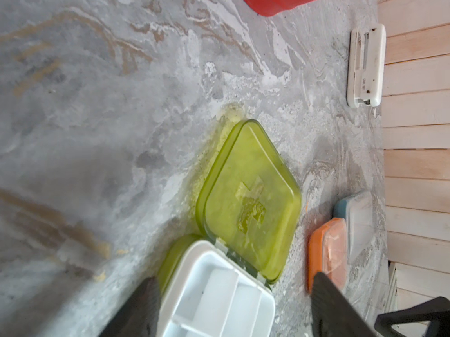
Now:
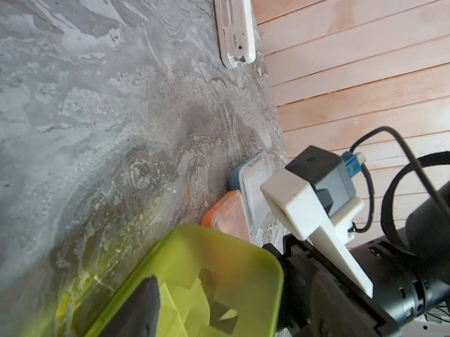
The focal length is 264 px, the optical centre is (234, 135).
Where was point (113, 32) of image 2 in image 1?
[286, 73]
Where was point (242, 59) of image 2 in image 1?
[367, 102]
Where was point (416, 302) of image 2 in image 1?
out of view
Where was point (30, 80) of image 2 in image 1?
[246, 104]
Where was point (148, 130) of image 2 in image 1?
[291, 149]
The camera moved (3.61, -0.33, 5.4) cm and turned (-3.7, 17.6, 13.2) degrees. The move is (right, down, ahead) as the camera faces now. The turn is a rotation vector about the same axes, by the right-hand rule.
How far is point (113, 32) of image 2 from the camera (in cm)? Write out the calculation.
Match in image 1: (286, 73)
Lens distortion: small, but non-square pixels can throw off triangulation
Depth ≈ 16.0 cm
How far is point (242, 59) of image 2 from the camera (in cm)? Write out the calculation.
Match in image 1: (367, 102)
Lens distortion: small, but non-square pixels can throw off triangulation
Depth ≈ 31.7 cm
